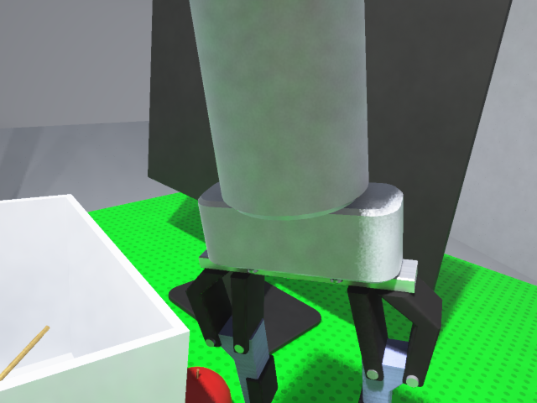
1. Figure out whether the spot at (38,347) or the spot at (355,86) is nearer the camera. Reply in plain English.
Looking at the spot at (355,86) and the spot at (38,347), the camera sits closer to the spot at (355,86).
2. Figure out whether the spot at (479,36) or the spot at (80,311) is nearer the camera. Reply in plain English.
Looking at the spot at (80,311) and the spot at (479,36), the camera sits closer to the spot at (479,36).
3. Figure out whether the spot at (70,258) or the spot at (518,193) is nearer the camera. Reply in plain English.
Looking at the spot at (518,193) and the spot at (70,258), the camera sits closer to the spot at (70,258).
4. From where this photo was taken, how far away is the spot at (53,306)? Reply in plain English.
The distance from the camera to the spot at (53,306) comes out to 0.540 m.
